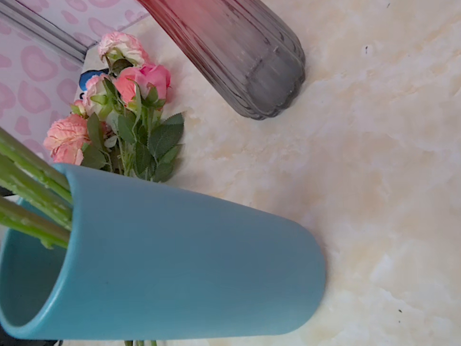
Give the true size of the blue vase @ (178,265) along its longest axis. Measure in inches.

8.5 inches.

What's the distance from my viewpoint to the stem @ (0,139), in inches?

4.6 inches.

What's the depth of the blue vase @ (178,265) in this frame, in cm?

16.0 centimeters.

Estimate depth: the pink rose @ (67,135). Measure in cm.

46.5 centimeters.

